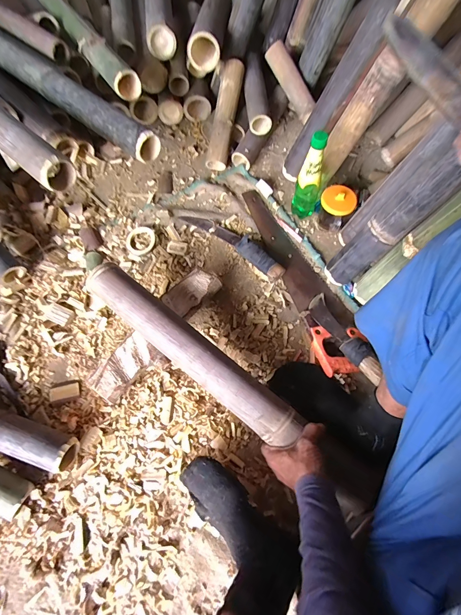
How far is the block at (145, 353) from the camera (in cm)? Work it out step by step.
Opposite edges: (215, 276), (101, 398)
True span: about 34.7 cm
Span in pixels = sqrt((215 - 101)^2 + (398 - 276)^2) = 167 px
Focal length: about 310 px
Distance from the camera = focal length * true span / span in pixels = 310 * 34.7 / 167 = 64.4 cm
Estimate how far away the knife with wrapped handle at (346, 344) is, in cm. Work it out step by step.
Opposite edges: (309, 303), (377, 385)
True span: about 21.9 cm
Span in pixels = sqrt((377 - 309)^2 + (385 - 303)^2) = 107 px
Distance from the camera = focal length * true span / span in pixels = 310 * 21.9 / 107 = 63.4 cm
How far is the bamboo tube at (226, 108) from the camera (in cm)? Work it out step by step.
Opposite edges: (234, 57), (215, 171)
True span: about 30.7 cm
Span in pixels = sqrt((234 - 215)^2 + (171 - 57)^2) = 116 px
Distance from the camera = focal length * true span / span in pixels = 310 * 30.7 / 116 = 82.0 cm
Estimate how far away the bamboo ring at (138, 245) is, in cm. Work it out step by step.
Opposite edges: (139, 226), (139, 257)
True span: about 7.4 cm
Span in pixels = 257 - 226 = 31 px
Distance from the camera = focal length * true span / span in pixels = 310 * 7.4 / 31 = 74.0 cm
